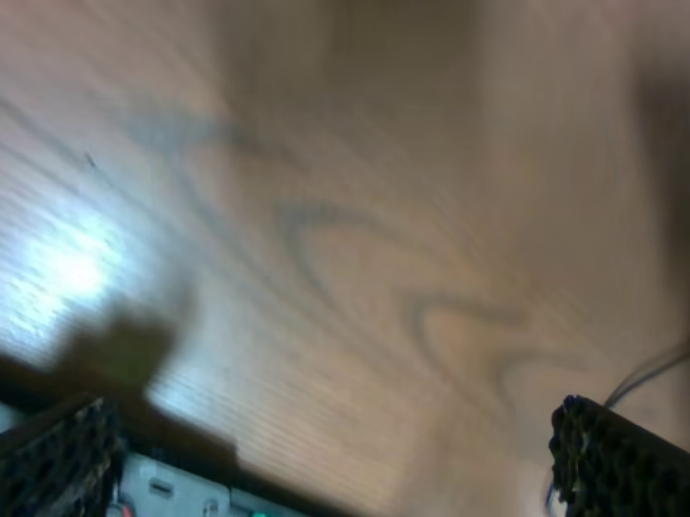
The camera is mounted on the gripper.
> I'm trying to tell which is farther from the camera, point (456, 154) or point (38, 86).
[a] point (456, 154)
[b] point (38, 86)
a
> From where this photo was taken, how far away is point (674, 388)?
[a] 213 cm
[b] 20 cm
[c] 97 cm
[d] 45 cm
d
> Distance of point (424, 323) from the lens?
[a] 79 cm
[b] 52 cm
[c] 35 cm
c
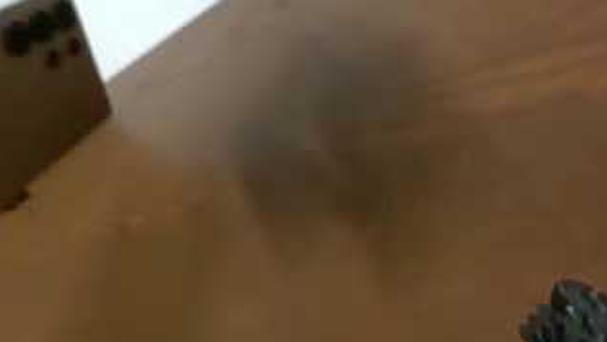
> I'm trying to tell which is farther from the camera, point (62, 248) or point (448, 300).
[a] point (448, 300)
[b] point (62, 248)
b
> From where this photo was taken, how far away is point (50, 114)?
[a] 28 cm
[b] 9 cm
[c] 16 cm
a
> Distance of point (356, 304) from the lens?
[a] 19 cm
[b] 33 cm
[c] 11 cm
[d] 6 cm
b
